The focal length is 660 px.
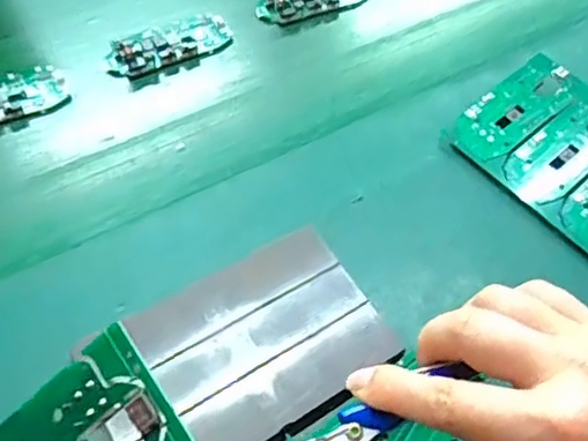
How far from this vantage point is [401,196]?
0.429m

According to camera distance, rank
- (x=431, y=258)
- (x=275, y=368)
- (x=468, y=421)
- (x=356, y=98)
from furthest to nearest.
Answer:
(x=356, y=98) → (x=431, y=258) → (x=275, y=368) → (x=468, y=421)

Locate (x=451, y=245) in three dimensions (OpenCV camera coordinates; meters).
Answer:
(0.099, 0.016, 0.410)

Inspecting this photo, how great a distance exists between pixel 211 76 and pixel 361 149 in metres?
0.137

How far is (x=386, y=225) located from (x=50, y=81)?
0.900ft

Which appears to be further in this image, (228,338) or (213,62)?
(213,62)

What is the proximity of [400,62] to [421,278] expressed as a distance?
19.9 cm

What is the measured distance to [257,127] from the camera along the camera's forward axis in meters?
0.482

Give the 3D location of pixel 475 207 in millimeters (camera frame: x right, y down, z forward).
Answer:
(119, -9, 424)

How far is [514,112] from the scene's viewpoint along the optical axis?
1.500ft

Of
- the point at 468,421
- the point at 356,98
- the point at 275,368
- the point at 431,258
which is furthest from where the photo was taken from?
the point at 356,98

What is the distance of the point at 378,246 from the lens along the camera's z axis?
410 millimetres

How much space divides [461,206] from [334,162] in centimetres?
9.1

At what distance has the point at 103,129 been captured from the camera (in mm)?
483

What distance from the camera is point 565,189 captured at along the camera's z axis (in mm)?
424

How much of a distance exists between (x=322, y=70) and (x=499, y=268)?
0.215 m

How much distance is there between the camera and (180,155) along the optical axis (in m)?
0.467

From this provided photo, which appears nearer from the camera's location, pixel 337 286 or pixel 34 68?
pixel 337 286

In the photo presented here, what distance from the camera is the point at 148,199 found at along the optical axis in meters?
0.440

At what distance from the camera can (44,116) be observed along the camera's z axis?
49.0 centimetres

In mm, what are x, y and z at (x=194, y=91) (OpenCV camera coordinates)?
(-74, -97, 508)

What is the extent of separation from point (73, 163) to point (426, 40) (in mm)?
282
